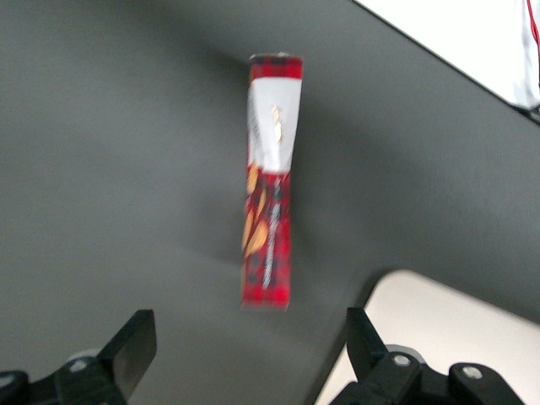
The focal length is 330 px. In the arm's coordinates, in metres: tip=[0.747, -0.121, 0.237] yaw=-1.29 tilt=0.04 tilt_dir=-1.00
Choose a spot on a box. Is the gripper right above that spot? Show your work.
Box: at (270, 181)
Spot straight below the gripper: (252, 244)
Error right in the picture ≈ 0.017 m
Error up in the picture ≈ 0.054 m
Picture right, in the arm's axes = (cos(yaw), sin(yaw)) = (cos(-1.29), sin(-1.29)) = (0.277, -0.961)
Picture up, in the arm's axes = (-sin(yaw), cos(yaw)) = (0.961, 0.277)
Move = error right * picture right + error up * picture up = 0.017 * (0.277, -0.961) + 0.054 * (0.961, 0.277) = (0.057, -0.001) m
Target = tip + move = (0.747, -0.121) + (0.057, -0.001) = (0.804, -0.122) m
Distance to move = sqrt(0.057^2 + (-0.001)^2) = 0.057 m
Lined up (within 0.02 m)? 0.057 >= 0.02, so no
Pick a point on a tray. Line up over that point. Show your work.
Tray: at (446, 337)
Spot straight below the gripper: (252, 244)
Error right in the picture ≈ 0.253 m
Error up in the picture ≈ -0.162 m
Picture right, in the arm's axes = (cos(yaw), sin(yaw)) = (cos(-1.29), sin(-1.29)) = (0.277, -0.961)
Picture up, in the arm's axes = (-sin(yaw), cos(yaw)) = (0.961, 0.277)
Move = error right * picture right + error up * picture up = 0.253 * (0.277, -0.961) + (-0.162) * (0.961, 0.277) = (-0.086, -0.288) m
Target = tip + move = (0.747, -0.121) + (-0.086, -0.288) = (0.661, -0.409) m
Distance to move = sqrt((-0.086)^2 + (-0.288)^2) = 0.301 m
Lined up already (within 0.02 m)? 0.301 >= 0.02, so no
